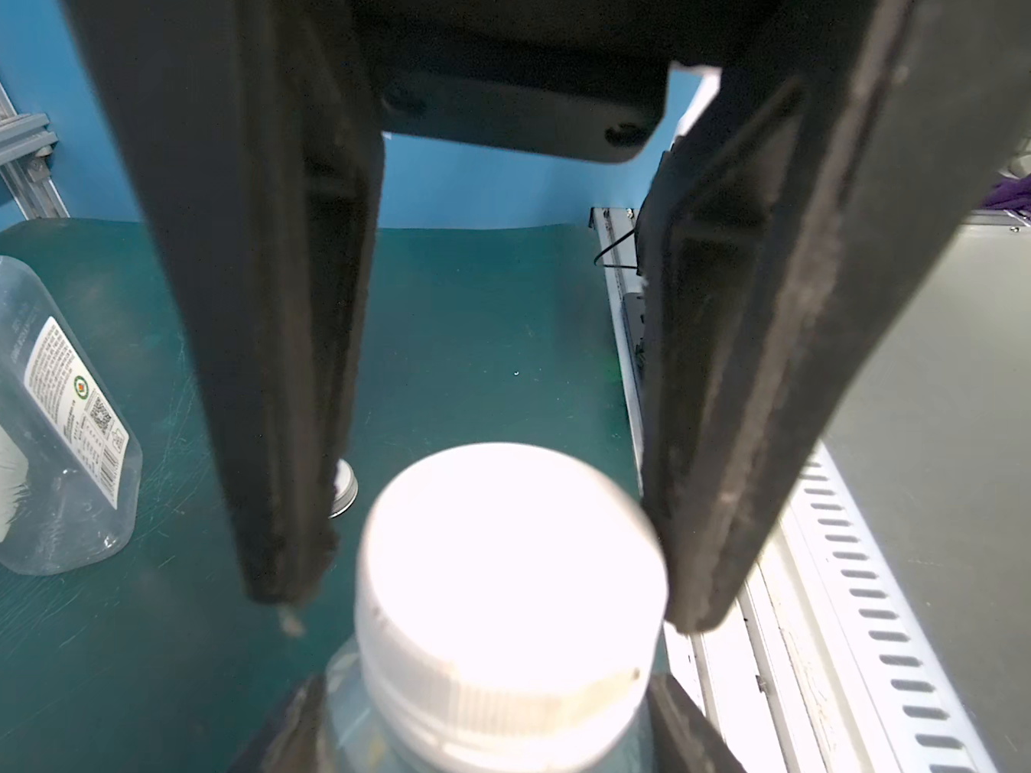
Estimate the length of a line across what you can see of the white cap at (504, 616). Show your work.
True size ≈ 3.6 cm
Edges: (357, 587), (655, 646)
Apparent size = √((655 - 357)² + (646 - 587)²) = 304 px
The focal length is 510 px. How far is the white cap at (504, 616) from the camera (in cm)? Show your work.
Depth = focal length × true size / apparent size = 510 × 3.6 / 304 = 6.0 cm
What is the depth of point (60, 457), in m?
0.235
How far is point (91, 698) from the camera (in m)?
0.228
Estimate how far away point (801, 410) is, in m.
0.062
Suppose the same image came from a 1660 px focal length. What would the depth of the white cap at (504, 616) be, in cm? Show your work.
Depth = focal length × true size / apparent size = 1660 × 3.6 / 304 = 19.7 cm
